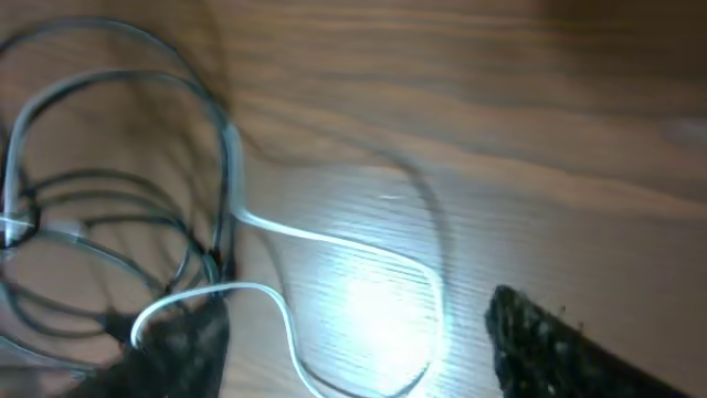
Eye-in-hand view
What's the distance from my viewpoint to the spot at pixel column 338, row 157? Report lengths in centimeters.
21.9
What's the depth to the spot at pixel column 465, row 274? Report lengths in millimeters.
208
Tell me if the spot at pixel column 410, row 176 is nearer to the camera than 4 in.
nope
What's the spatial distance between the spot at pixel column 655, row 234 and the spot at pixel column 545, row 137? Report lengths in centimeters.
7.0
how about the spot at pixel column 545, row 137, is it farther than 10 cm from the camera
yep
